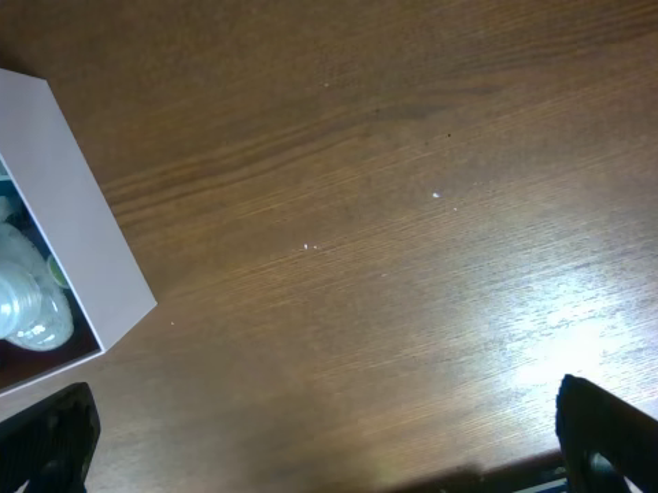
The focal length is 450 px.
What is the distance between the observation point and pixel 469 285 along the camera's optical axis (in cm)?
36.3

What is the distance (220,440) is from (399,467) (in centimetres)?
16.0

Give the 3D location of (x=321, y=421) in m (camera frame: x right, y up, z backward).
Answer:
(-0.007, -0.151, -0.384)

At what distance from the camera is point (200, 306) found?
360 mm

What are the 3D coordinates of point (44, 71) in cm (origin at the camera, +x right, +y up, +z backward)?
(-21.3, 13.1, -32.1)

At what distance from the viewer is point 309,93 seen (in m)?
0.330

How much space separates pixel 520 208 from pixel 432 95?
4.39 inches

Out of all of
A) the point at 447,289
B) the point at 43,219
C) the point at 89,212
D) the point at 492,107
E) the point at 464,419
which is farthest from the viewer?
the point at 464,419

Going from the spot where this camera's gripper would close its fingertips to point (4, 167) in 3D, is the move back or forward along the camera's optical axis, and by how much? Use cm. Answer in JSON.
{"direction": "forward", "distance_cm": 15.0}

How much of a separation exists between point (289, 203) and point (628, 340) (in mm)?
300

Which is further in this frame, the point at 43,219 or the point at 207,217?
the point at 207,217

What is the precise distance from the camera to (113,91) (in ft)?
1.067

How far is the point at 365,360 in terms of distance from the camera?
374mm

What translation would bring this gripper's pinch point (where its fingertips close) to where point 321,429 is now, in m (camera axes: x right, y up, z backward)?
(-0.003, -0.124, -0.291)

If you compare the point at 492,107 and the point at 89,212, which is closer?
the point at 89,212

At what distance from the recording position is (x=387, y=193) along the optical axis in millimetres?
346

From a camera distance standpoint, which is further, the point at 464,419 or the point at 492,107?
the point at 464,419

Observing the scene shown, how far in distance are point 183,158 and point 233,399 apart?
0.205 m

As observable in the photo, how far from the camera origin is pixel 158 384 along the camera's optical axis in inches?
14.70

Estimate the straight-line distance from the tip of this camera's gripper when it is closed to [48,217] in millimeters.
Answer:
242

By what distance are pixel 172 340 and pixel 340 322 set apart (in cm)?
14.1

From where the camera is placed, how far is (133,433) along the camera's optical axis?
1.255 ft

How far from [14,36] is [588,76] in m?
0.425

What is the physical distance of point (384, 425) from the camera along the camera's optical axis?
386 mm

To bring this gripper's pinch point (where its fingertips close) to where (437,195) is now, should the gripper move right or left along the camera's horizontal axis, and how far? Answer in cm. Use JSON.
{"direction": "right", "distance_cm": 8.8}

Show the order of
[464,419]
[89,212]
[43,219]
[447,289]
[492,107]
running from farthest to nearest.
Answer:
[464,419], [447,289], [492,107], [89,212], [43,219]

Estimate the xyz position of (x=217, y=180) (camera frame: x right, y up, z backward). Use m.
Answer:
(-0.087, 0.051, -0.340)
